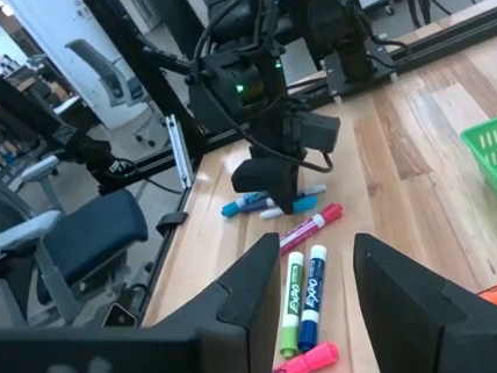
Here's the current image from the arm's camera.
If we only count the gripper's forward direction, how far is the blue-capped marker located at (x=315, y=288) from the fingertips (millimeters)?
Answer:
225 mm.
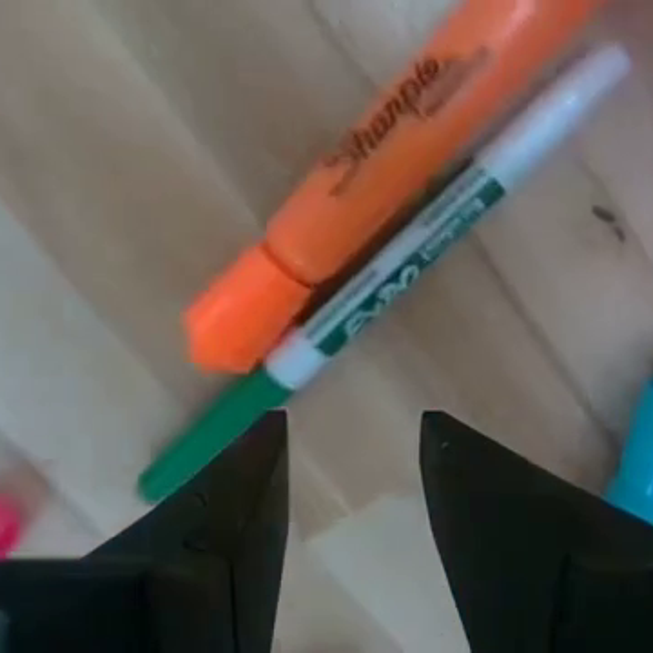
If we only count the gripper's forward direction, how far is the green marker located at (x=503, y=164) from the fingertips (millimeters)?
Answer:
19 mm.
